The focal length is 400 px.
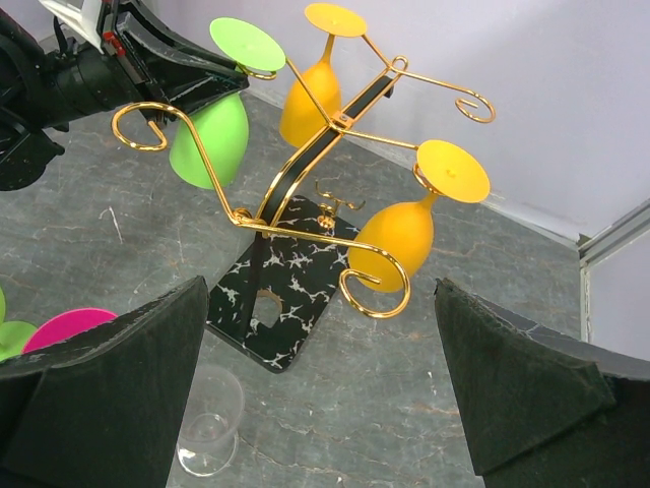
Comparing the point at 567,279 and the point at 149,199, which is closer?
the point at 149,199

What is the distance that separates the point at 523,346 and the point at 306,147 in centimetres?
27.7

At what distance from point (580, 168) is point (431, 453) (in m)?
0.535

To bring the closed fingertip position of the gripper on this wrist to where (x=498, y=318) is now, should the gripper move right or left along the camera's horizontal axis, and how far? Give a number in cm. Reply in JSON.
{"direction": "right", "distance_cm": 4.7}

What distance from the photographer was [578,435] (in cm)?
6.7

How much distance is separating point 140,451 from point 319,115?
0.484 m

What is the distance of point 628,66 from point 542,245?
1.059 feet

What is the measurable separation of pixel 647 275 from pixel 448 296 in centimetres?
69.9

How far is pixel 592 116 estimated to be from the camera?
0.608 meters

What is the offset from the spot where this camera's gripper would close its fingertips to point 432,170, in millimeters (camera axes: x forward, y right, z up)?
(201, 97, 83)

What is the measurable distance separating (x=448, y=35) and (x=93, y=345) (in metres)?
0.653

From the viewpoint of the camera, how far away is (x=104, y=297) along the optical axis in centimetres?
50.6

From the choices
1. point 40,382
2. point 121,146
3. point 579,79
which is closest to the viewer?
point 40,382

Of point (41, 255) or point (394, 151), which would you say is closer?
point (41, 255)

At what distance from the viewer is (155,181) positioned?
62.4cm

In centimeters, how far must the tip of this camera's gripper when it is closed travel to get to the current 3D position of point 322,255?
44.7

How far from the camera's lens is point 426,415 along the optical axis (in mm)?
518

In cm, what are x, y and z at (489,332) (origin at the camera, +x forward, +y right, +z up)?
(10.2, 4.2, -2.3)

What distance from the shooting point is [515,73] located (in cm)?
59.9

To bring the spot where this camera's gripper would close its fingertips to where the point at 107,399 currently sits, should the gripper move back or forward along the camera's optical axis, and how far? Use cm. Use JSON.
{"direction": "back", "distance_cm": 6.9}

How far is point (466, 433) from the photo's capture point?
0.387 feet

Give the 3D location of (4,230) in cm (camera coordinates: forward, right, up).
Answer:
(52.3, -42.7, 2.0)

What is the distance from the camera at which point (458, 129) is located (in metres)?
0.700

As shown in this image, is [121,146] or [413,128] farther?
[413,128]

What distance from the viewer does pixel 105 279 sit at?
519mm

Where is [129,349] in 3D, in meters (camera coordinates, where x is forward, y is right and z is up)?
(0.089, -0.044, -0.024)

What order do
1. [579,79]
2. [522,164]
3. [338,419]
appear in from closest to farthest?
[338,419] → [579,79] → [522,164]
